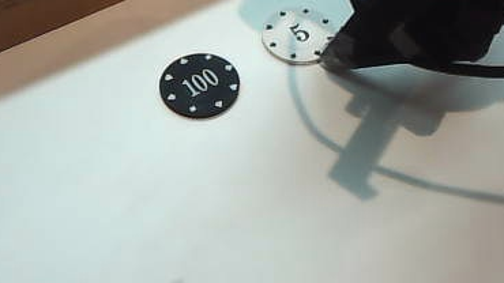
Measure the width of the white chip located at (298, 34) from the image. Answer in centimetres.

It's about 3.3 centimeters across.

